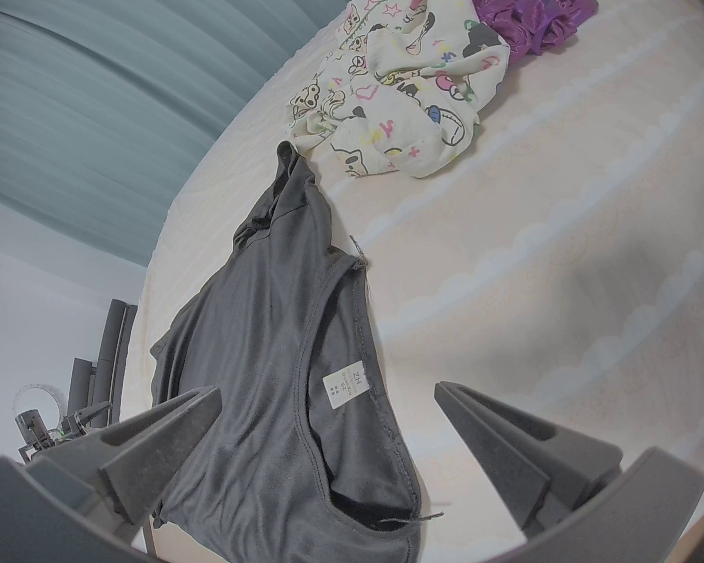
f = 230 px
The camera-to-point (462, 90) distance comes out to 15 centimetres.
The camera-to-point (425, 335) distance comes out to 15 centimetres.
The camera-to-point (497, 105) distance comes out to 16 centimetres.
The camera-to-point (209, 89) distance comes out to 94 centimetres.
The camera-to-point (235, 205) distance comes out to 41 centimetres.
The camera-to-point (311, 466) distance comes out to 15 centimetres.
